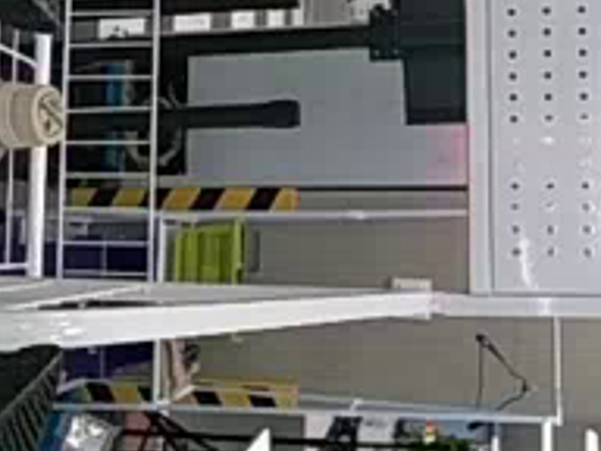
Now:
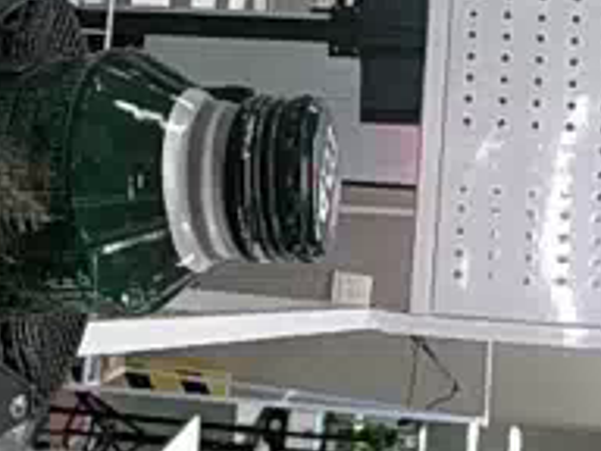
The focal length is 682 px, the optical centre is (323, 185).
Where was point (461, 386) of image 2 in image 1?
[531, 386]
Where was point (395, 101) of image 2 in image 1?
[440, 100]
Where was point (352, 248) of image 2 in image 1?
[409, 252]
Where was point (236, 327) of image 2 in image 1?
[299, 310]
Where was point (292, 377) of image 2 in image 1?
[359, 385]
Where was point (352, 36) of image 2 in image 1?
[391, 38]
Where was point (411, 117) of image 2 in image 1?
[457, 115]
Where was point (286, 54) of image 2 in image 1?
[328, 63]
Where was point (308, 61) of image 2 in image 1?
[350, 68]
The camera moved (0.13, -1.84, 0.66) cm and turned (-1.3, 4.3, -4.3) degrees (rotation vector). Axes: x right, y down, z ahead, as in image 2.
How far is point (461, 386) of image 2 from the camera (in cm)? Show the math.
Same point in image 1: (531, 386)
Lens distortion: small
With the camera's turn undone = (531, 386) rotated by (1.3, -4.3, 4.3) degrees = (461, 378)
Shift in y = 378 - 386 = -8 px, too small to triangulate
Depth by eye: about 198.4 cm
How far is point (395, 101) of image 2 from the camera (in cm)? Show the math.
Same point in image 1: (440, 100)
Lens distortion: small
With the camera's turn undone = (440, 100) rotated by (1.3, -4.3, 4.3) degrees = (395, 92)
Shift in y = 92 - 101 = -9 px, too small to triangulate
Depth by eye: about 152.2 cm
